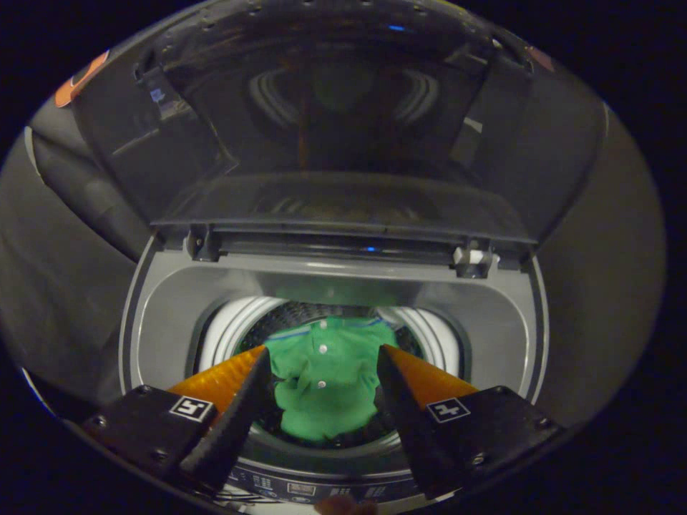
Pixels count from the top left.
Prompt: Straight-line distance, the surface at [423, 195] to the surface at [292, 196] (mm)? Roughly is fine.
Response: Estimated: 82 millimetres.

Prompt: The surface at [262, 178] — depth (mm)? Roughly is fine.
Response: 128 millimetres, roughly.

Prompt: i need the depth for the surface at [423, 195]
(Unit: mm) Roughly is fine.
Response: It's 133 millimetres away.

Prompt: How far is the surface at [235, 168] from where the picture was taken (mm)? Roughly is fine.
Response: Around 120 millimetres.

Prompt: What's the camera's distance to the surface at [292, 196] (mm)? Roughly is fine.
Response: Roughly 139 millimetres from the viewpoint.

Prompt: Could you estimate how far the surface at [361, 189] is from the camera (mm)? Roughly is fine.
Response: I'd say 133 millimetres.

Prompt: What depth would a depth sensor at the camera report for the surface at [157, 196] (mm)? Roughly is fine.
Response: Roughly 129 millimetres.

Prompt: At what distance from the camera does the surface at [505, 180] appear (mm)? Roughly is fine.
Response: 111 millimetres, roughly.

